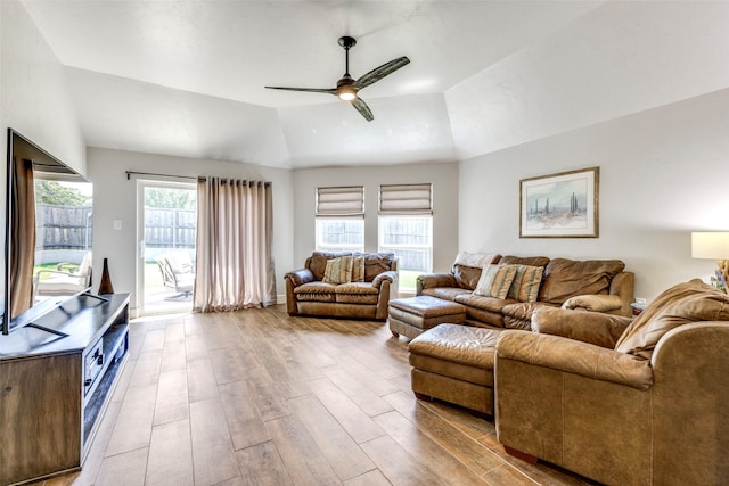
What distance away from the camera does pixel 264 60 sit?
3162 millimetres

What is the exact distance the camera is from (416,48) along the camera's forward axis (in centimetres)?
299

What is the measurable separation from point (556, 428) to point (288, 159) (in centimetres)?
514

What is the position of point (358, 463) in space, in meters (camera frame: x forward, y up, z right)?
(1.67, -1.14, -0.03)

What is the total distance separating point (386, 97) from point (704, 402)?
4009 mm

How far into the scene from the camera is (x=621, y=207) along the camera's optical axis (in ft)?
11.3

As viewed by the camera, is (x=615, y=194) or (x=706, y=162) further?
(x=615, y=194)

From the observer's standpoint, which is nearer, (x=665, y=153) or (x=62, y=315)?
(x=62, y=315)

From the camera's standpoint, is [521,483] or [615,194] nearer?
[521,483]

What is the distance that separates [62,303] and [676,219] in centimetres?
522

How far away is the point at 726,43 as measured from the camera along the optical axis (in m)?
2.50

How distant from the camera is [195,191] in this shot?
199 inches

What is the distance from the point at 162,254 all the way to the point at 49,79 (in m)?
2.55

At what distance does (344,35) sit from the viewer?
2775 millimetres

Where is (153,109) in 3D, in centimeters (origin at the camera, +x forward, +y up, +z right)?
(405, 167, -264)

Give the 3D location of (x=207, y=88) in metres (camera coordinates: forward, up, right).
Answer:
(3.80, 1.82, -1.84)

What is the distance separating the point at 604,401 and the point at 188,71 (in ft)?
14.0

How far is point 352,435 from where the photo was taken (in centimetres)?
190

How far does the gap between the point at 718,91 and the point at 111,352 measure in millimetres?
5422

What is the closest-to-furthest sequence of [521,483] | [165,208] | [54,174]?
[521,483] < [54,174] < [165,208]

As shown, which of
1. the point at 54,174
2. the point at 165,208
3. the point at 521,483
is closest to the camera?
the point at 521,483

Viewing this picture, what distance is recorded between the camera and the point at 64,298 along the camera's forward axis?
238 cm

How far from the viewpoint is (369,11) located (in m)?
2.47
